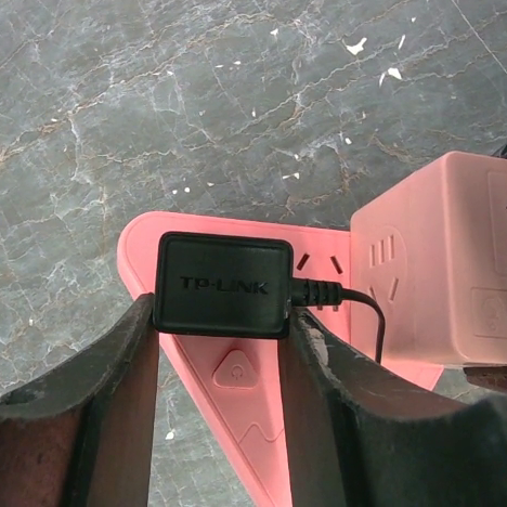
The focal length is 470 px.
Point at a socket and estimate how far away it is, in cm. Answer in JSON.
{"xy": [504, 263], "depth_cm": 12.7}
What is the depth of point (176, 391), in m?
0.248
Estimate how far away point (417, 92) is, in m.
0.236
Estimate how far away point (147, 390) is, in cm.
11.3
